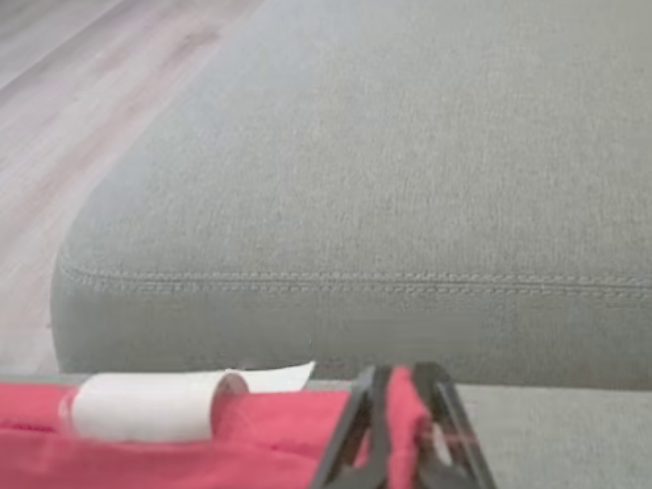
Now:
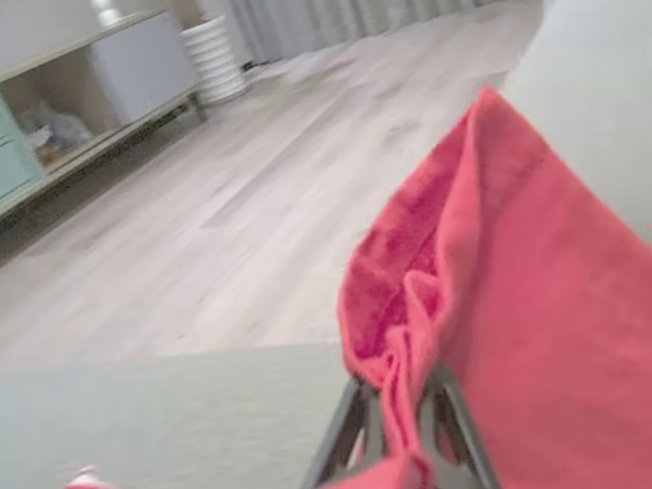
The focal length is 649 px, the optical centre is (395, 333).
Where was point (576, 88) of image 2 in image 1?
[279, 51]
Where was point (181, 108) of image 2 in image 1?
out of view
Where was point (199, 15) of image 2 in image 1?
out of view
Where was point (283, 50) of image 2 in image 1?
out of view
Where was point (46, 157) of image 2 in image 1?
out of view
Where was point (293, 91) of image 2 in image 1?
out of view
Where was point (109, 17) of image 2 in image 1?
out of view
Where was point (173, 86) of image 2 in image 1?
out of view
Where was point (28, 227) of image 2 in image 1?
out of view
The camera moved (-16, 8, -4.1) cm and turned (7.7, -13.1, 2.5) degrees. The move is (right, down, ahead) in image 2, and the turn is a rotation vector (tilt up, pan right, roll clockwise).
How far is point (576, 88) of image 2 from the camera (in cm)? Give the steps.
Match in image 1: (279, 51)
Lens distortion: small
Corrected for the turn = (279, 51) rotated by (-7.7, 13.1, -2.5) degrees = (421, 155)
Parallax in x = 421 − 576 = -155 px
Pixels from centre = 421 − 395 = 26 px
Depth = (focal length × move right − pixels from centre × move ahead) / parallax = (649 × (-16) − 26 × (-4.1)) / (-155) = (-10384 − (-106.6)) / (-155) = -10277.4 / (-155) = 66.3 cm
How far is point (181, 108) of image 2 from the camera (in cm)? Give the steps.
Match in image 1: out of view, so can't triangulate
Depth by eye ≈ 315.9 cm
